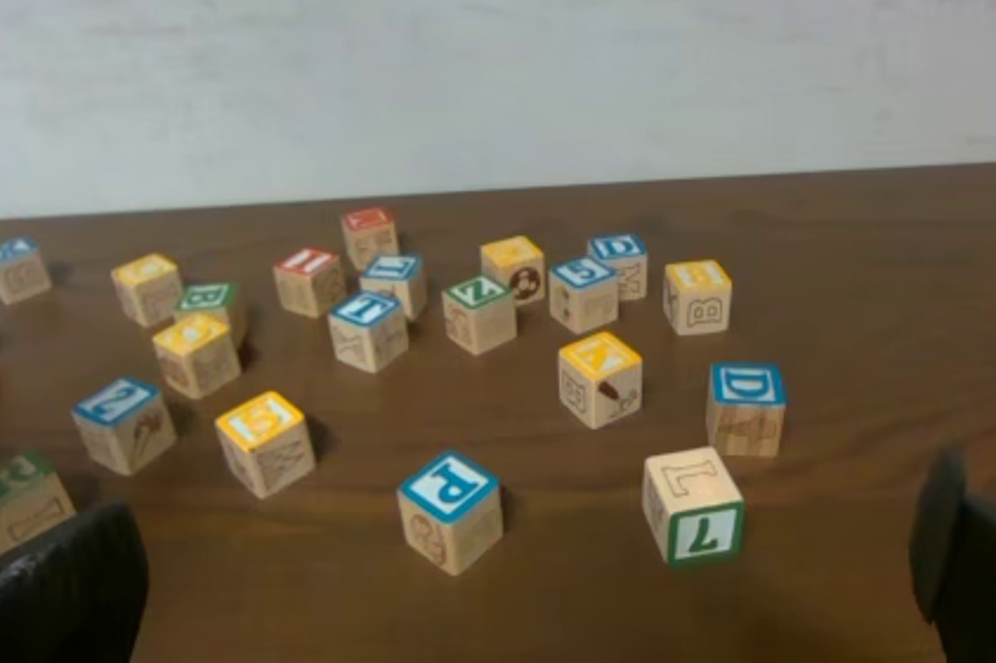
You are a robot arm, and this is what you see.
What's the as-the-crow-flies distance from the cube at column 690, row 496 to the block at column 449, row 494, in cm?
9.2

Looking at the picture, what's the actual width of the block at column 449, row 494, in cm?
4.4

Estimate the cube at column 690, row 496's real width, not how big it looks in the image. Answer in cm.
4.0

